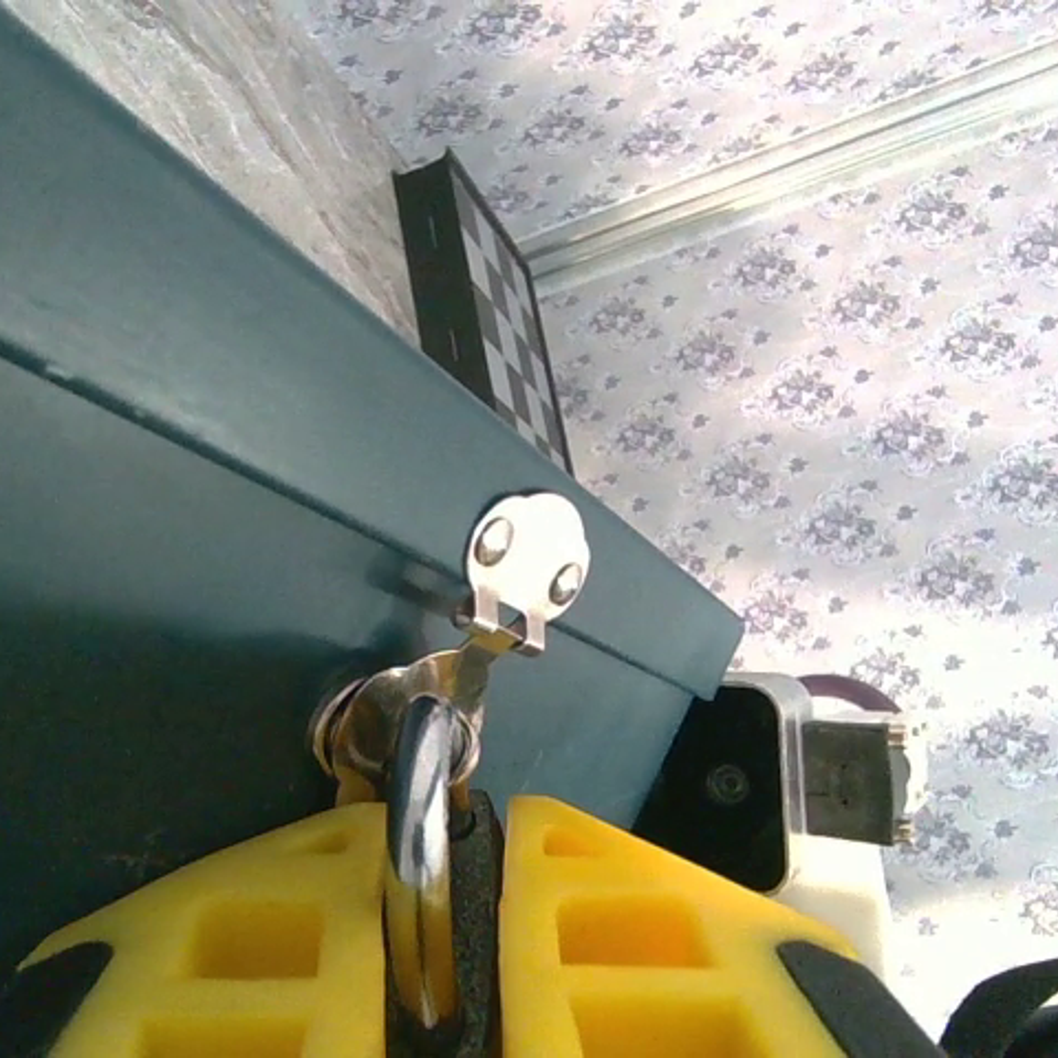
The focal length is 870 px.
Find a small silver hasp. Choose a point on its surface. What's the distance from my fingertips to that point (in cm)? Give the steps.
Where the fingertips would meet: at (439, 855), depth ≈ 9.3 cm
Small silver hasp: at (523, 563), depth ≈ 9.3 cm
Ahead = object depth − fingertip depth = 9.3 − 9.3 = 0.0 cm
Right of the fingertips ≈ 0.9 cm
Down from the fingertips ≈ -3.2 cm
Straight-line distance = √(ahead² + right² + down²) = √(0.0² + 0.9² + (-3.2)²) = 3.3 cm
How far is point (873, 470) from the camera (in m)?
0.673
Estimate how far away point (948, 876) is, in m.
0.599
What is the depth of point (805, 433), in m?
0.700
